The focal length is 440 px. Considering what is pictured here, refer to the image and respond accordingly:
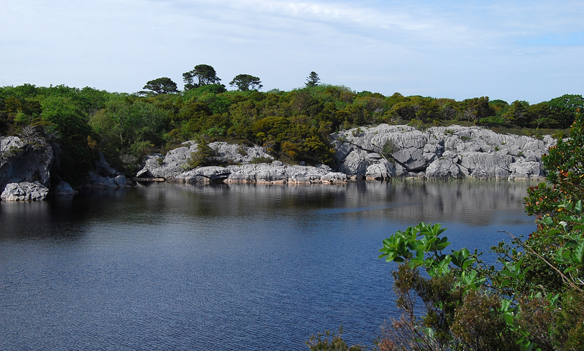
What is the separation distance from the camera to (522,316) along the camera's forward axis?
4.70 metres

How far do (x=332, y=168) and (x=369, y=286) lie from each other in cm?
5251

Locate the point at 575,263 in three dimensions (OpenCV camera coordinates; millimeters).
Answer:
(3148, 976, 4840)

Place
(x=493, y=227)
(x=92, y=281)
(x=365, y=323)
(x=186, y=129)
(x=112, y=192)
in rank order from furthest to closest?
(x=186, y=129) → (x=112, y=192) → (x=493, y=227) → (x=92, y=281) → (x=365, y=323)

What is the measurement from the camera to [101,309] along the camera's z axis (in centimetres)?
1207

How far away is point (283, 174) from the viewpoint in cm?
5975

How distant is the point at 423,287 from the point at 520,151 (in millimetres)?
70753

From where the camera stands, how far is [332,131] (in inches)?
2889

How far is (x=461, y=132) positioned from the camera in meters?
70.8

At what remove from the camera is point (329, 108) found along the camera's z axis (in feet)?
255

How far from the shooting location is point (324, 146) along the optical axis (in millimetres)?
64750

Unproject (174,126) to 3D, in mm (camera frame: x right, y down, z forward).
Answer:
(-20111, -8334, 74500)

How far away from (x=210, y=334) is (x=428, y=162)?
6254 centimetres

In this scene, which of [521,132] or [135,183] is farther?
[521,132]

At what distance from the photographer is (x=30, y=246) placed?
1919 cm

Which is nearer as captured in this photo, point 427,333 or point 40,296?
point 427,333

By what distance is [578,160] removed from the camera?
6.84m

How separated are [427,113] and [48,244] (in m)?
69.2

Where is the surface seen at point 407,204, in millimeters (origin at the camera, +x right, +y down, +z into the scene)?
(9467, 2421, 35781)

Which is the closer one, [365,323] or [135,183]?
[365,323]

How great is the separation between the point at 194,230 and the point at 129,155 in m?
41.2

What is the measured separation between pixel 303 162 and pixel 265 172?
6.81 m

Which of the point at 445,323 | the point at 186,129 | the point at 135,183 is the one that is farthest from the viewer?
the point at 186,129
